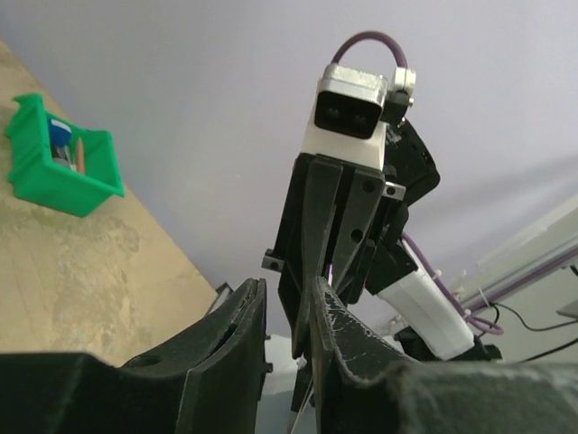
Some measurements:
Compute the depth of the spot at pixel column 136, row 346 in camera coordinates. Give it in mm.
The distance between the lens and the spot at pixel column 136, row 346 is 545 mm.

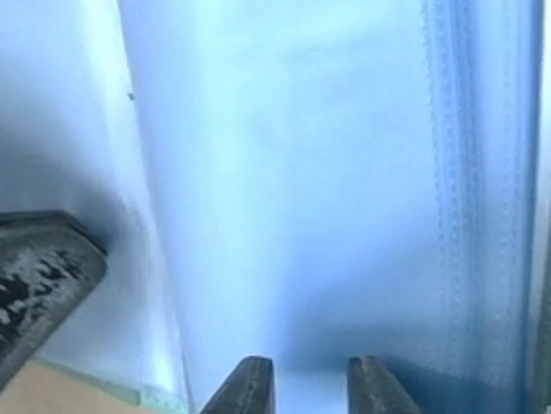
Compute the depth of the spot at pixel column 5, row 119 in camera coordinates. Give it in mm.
The distance between the lens and the spot at pixel column 5, row 119 is 183 mm.

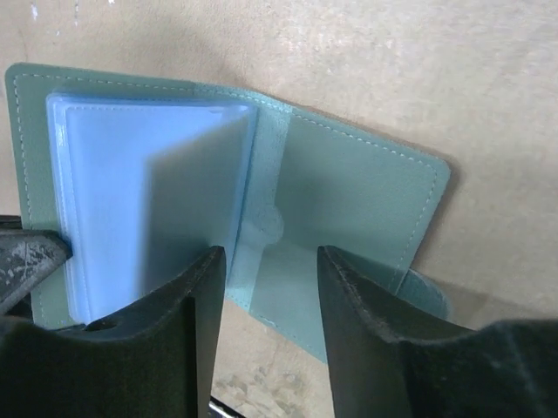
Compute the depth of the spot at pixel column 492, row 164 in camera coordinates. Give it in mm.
The distance between the lens and the spot at pixel column 492, row 164 is 112 mm.

